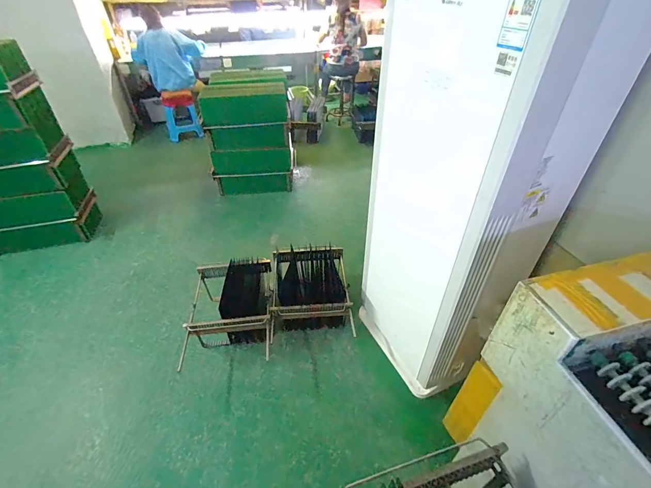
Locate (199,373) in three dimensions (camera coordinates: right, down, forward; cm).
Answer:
(-64.9, 66.6, 170.2)

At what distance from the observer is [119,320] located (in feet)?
6.645

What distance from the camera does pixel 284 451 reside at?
4.655ft

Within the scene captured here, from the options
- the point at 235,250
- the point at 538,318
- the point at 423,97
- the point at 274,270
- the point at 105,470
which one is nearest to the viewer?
the point at 538,318

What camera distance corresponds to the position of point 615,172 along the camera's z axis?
1.044 metres

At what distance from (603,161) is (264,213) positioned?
2.269 metres

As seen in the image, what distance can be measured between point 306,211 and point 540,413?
7.791 feet

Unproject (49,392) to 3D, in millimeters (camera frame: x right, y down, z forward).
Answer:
(-1455, 784, 1745)

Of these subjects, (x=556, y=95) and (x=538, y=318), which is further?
(x=556, y=95)

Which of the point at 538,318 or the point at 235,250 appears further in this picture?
the point at 235,250

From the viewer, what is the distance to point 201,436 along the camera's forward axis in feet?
4.896

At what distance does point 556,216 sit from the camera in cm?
107.4

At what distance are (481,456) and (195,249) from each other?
211.5 cm

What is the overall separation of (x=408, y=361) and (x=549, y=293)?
1.113 meters

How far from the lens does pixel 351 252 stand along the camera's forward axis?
237.8cm

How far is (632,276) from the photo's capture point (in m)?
0.678

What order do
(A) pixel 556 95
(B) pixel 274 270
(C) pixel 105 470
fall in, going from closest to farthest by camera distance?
(A) pixel 556 95
(C) pixel 105 470
(B) pixel 274 270

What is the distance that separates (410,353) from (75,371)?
1826mm

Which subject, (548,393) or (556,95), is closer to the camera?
(548,393)

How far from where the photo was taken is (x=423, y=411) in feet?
5.419

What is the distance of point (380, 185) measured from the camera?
53.70 inches

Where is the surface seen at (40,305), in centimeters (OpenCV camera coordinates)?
(-186.7, 40.2, 216.9)

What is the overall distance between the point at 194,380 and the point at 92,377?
60.7 centimetres
